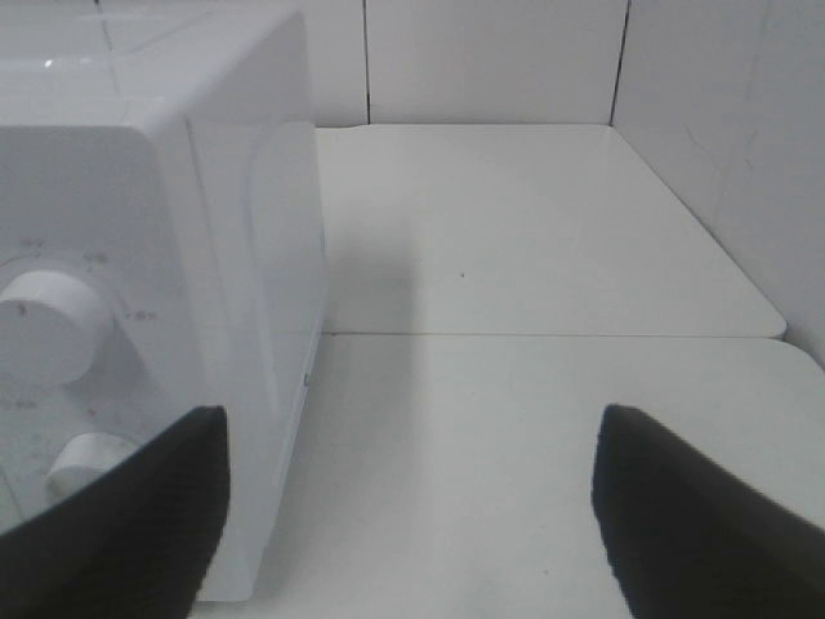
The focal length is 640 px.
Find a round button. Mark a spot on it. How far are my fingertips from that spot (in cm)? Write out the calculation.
Where the fingertips would meet: pixel (412, 451), depth: about 12.0 cm
Round button: pixel (56, 321), depth: about 20.9 cm
Forward = object depth - fingertip depth = 20.9 - 12.0 = 8.9 cm
Right of the fingertips: about -11.4 cm
Down from the fingertips: about -1.9 cm
Straight-line distance = sqrt(forward^2 + right^2 + down^2) = sqrt(8.9^2 + (-11.4)^2 + (-1.9)^2) = 14.6 cm
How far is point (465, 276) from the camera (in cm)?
61.8
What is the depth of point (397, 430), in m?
0.44
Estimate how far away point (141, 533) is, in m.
0.08
